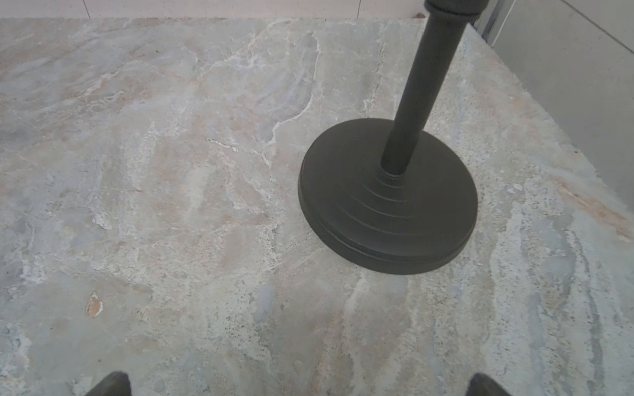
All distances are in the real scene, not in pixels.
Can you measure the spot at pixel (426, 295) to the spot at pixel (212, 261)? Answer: 0.121 meters
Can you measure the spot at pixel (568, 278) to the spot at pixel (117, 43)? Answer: 0.396 meters
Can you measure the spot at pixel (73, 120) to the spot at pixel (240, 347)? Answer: 0.207 meters
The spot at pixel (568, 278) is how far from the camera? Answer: 0.209 meters
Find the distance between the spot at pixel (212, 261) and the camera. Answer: 0.189 meters
